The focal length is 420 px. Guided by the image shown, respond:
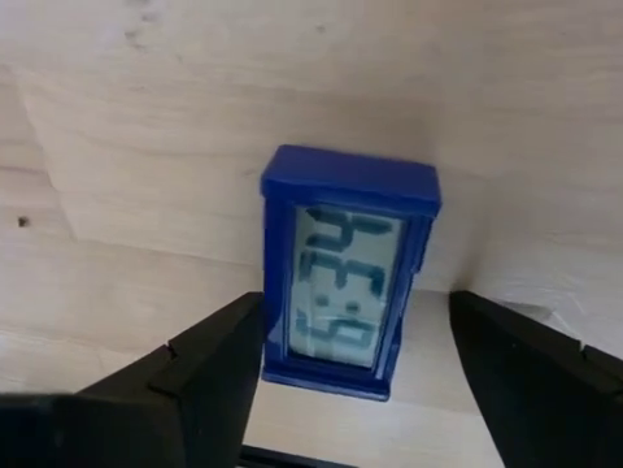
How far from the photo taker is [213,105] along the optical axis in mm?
84

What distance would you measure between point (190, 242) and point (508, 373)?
76 mm

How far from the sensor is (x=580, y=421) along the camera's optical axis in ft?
0.197

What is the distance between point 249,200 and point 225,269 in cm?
2.2

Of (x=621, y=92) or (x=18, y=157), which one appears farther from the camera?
(x=18, y=157)

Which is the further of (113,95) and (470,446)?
(470,446)

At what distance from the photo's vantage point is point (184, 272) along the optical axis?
0.108 m

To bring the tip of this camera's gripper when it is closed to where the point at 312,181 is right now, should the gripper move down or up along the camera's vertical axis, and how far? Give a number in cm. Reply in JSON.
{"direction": "up", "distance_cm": 2.9}

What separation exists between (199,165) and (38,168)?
4.0 centimetres

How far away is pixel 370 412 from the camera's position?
0.416ft

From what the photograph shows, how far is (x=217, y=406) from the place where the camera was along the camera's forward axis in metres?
0.070

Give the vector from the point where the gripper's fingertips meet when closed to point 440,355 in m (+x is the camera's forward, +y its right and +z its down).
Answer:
(0.002, 0.022, 0.013)

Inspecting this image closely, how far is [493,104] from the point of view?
75 millimetres

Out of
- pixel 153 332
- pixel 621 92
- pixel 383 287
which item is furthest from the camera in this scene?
pixel 153 332

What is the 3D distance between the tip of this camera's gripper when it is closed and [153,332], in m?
0.061

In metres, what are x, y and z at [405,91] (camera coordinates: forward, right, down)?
(0.077, 0.017, -0.026)

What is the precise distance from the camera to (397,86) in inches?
3.01

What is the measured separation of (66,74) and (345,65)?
2.24 inches

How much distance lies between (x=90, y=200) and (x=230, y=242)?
0.035 meters

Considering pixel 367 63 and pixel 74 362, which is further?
pixel 74 362

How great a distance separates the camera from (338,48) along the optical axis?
0.245 feet

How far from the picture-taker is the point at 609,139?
0.075 metres

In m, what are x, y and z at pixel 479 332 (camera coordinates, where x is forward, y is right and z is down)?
(0.089, 0.036, 0.021)

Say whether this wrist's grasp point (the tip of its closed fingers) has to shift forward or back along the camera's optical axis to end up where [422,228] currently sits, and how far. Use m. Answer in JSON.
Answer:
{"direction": "back", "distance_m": 0.029}

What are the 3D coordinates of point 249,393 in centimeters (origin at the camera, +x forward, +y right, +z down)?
(8.7, -1.3, 3.3)

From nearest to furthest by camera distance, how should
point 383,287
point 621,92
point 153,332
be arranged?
point 621,92 → point 383,287 → point 153,332

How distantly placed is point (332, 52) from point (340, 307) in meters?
0.055
